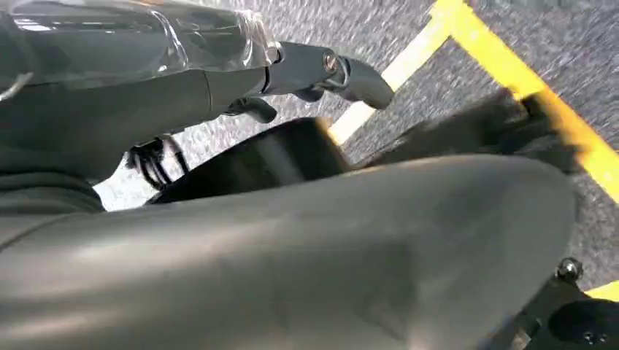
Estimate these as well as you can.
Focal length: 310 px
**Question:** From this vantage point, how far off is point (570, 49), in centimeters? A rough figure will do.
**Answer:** It's 45 centimeters away.

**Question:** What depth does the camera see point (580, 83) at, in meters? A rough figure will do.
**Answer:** About 0.45 meters from the camera.

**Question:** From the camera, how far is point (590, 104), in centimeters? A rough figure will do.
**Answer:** It's roughly 45 centimeters from the lens.

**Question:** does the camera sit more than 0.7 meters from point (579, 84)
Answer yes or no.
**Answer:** No

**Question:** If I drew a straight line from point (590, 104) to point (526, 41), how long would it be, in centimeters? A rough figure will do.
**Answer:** The distance is about 13 centimeters.

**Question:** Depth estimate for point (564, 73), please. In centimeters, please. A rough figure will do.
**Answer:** Around 46 centimeters.

